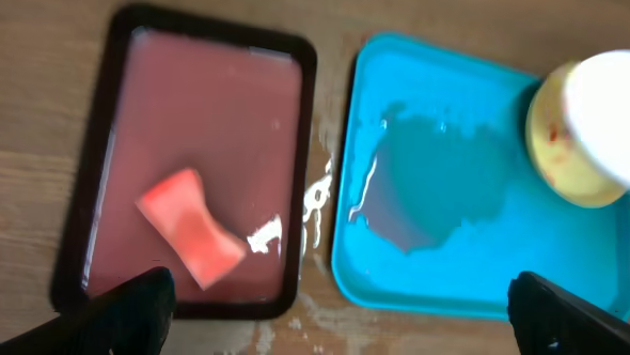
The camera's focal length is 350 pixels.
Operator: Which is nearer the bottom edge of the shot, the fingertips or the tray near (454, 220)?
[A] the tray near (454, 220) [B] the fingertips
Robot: B
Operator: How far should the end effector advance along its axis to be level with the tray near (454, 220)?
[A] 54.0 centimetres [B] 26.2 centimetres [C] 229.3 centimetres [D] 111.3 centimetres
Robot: B
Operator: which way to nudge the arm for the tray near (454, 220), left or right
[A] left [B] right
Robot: B
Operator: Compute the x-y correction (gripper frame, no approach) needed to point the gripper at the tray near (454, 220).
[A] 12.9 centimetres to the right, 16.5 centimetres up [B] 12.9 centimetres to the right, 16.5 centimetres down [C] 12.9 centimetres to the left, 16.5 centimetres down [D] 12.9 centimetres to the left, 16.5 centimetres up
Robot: B
